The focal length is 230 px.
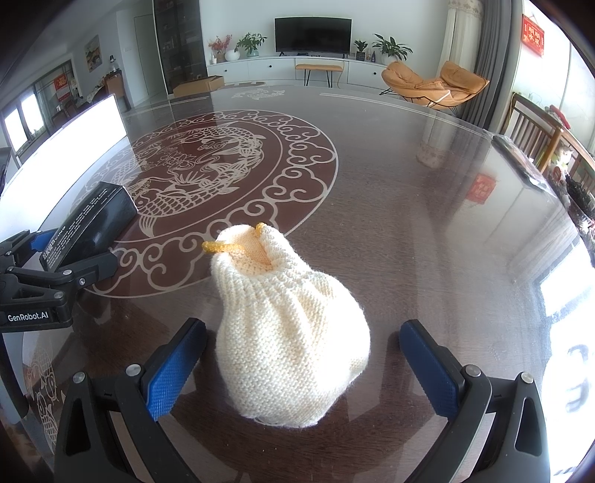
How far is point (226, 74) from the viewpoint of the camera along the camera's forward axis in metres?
2.165

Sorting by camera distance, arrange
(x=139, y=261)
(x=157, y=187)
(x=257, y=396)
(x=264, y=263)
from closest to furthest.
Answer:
(x=257, y=396) < (x=264, y=263) < (x=139, y=261) < (x=157, y=187)

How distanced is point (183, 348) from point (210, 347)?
25mm

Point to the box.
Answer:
[93,227]

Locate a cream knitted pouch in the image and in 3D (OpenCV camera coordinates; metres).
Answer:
(286, 334), at (-0.005, 0.028, 0.076)

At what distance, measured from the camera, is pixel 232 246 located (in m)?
0.112

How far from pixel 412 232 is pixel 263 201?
115 millimetres

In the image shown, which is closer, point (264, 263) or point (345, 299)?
point (345, 299)

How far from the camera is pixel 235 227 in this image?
0.414 ft

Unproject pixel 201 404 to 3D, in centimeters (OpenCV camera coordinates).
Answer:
(-5.0, 7.5, 9.0)

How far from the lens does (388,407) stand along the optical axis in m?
0.089

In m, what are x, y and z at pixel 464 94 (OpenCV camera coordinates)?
(1.355, -1.334, 1.168)

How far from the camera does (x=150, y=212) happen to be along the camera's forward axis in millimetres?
170

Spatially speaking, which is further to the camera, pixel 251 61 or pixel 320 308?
pixel 251 61

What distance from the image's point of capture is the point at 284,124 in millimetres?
264

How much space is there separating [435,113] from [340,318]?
0.502m

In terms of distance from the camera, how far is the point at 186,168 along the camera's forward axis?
20.9cm

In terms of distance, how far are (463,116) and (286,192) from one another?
107.81 inches

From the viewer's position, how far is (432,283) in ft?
0.424
